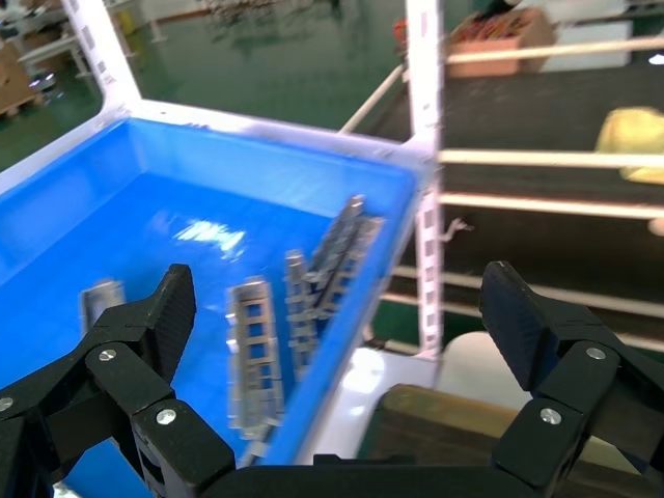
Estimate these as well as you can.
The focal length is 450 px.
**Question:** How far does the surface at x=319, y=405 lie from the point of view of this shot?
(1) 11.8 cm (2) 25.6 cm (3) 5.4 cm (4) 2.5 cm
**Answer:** (2) 25.6 cm

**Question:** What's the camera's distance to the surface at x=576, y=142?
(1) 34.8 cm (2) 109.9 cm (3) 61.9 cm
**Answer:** (2) 109.9 cm

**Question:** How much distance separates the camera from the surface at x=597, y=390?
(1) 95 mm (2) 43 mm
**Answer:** (1) 95 mm

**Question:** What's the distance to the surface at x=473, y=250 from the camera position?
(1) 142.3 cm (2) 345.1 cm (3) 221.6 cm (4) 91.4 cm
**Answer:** (1) 142.3 cm

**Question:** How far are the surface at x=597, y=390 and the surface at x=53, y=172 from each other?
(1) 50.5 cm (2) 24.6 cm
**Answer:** (1) 50.5 cm

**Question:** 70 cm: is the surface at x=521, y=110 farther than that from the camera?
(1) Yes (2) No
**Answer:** (1) Yes

